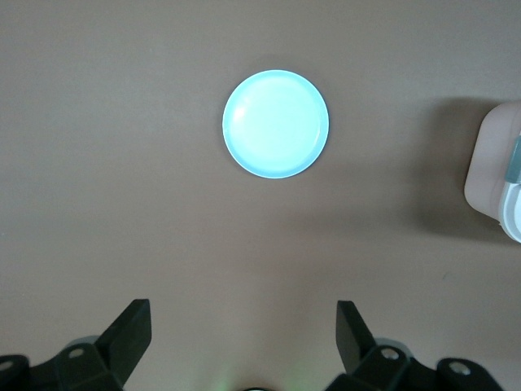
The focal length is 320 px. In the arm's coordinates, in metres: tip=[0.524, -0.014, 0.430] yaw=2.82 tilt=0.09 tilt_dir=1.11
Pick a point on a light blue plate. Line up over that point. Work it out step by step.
Light blue plate: pixel (275, 120)
Spot straight below the gripper: (260, 191)
Error right in the image ≈ 0.030 m
Error up in the image ≈ 0.130 m
Image right, in the arm's axes = (cos(yaw), sin(yaw)) = (cos(2.82), sin(2.82)) = (-0.949, 0.316)
Image up, in the arm's axes = (-sin(yaw), cos(yaw)) = (-0.316, -0.949)
Move = error right × image right + error up × image up = 0.030 × (-0.949, 0.316) + 0.130 × (-0.316, -0.949) = (-0.070, -0.114) m
Target = tip + move = (0.524, -0.014) + (-0.070, -0.114) = (0.454, -0.128) m
Length of the move = √((-0.070)² + (-0.114)²) = 0.134 m
Already lined up (within 0.02 m)? 0.134 ≥ 0.02, so no
